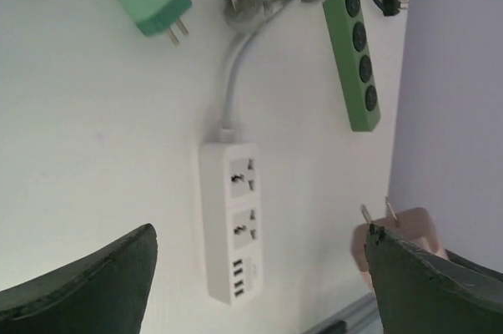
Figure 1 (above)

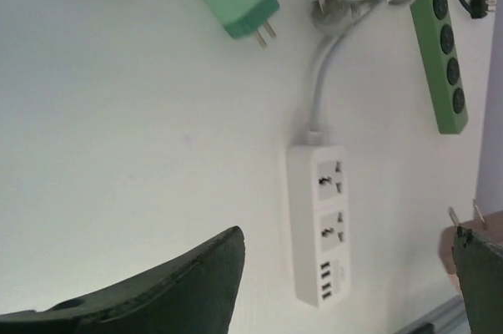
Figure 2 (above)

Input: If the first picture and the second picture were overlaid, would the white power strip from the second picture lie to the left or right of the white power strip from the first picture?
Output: right
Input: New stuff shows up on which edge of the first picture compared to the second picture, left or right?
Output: right
